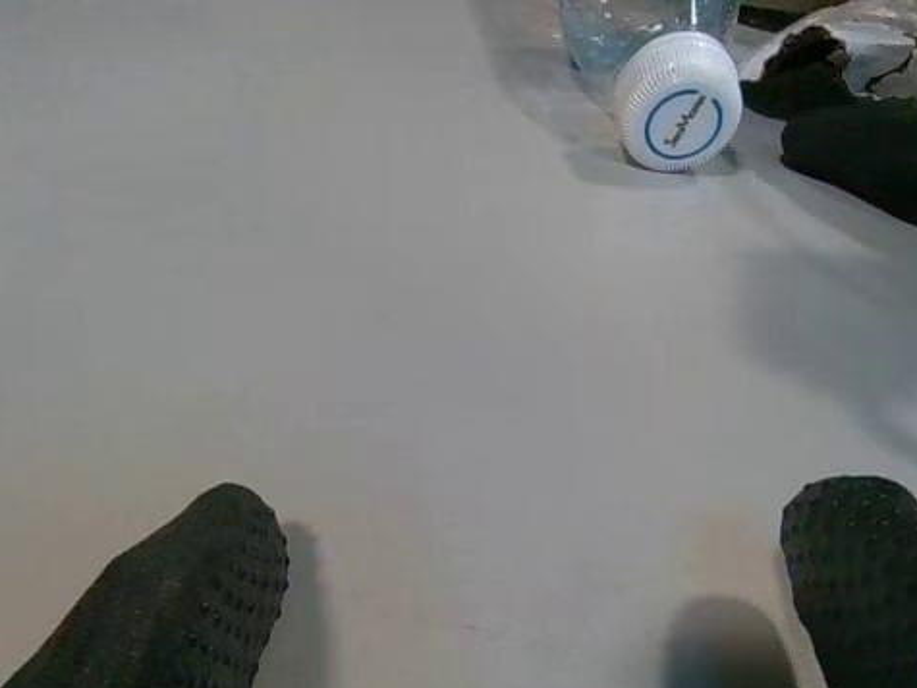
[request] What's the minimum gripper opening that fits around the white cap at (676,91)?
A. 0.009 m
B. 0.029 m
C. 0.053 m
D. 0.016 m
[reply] B
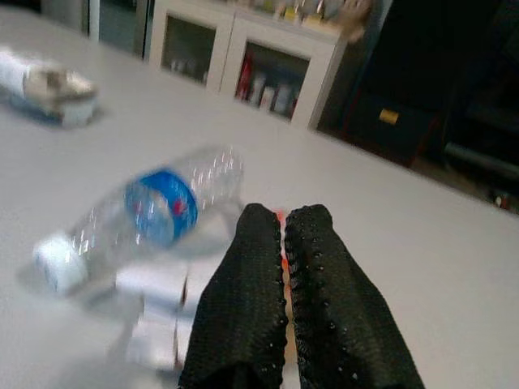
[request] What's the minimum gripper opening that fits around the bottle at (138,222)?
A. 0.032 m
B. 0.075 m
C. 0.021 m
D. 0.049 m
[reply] D
